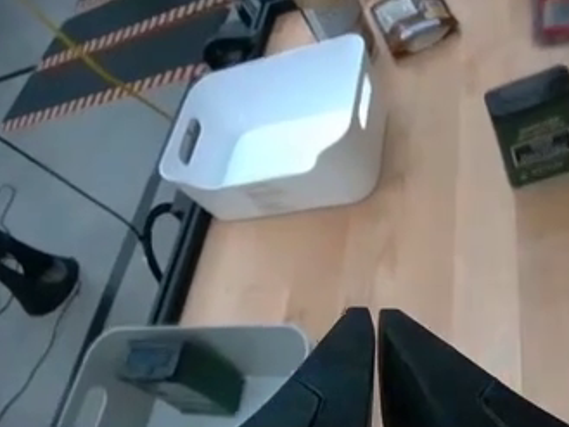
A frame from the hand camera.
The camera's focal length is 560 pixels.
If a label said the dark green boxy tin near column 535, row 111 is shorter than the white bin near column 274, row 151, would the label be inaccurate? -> no
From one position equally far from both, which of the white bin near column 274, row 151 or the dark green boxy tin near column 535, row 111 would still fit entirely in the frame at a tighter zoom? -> the dark green boxy tin
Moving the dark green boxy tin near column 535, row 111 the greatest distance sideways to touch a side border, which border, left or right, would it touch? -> left
